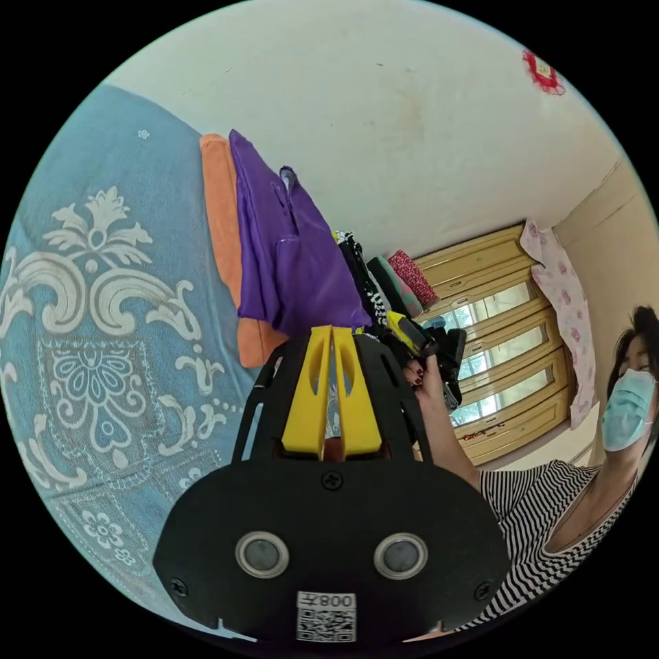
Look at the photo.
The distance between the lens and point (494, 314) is fifty inches.
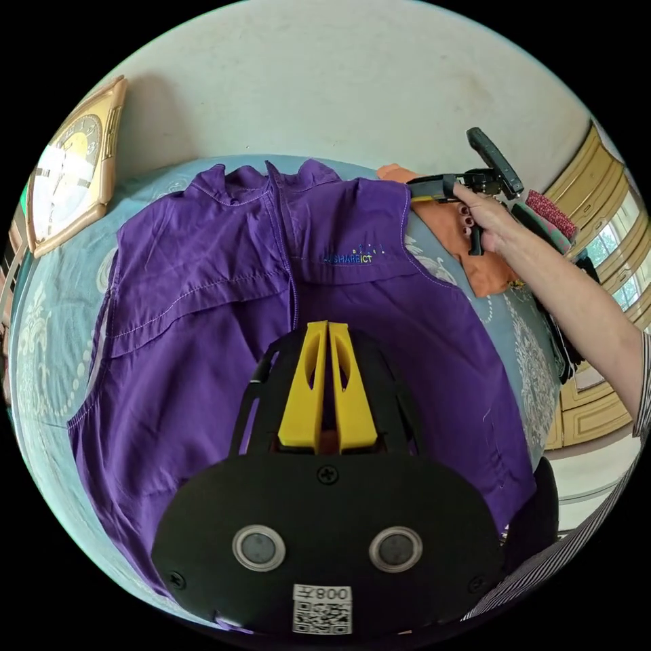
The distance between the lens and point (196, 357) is six inches.
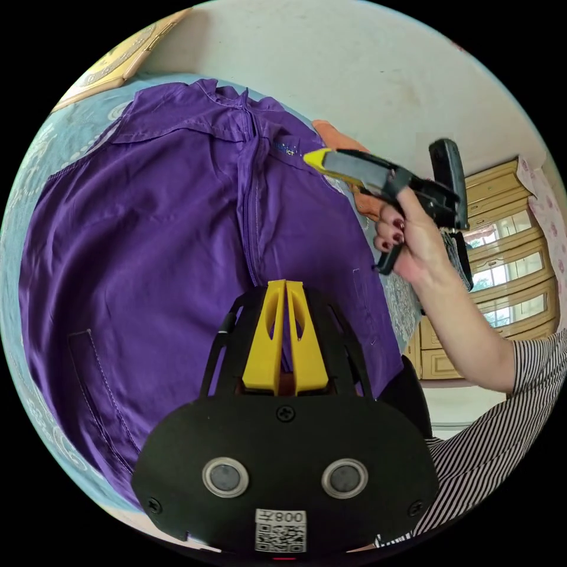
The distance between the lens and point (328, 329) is three inches.
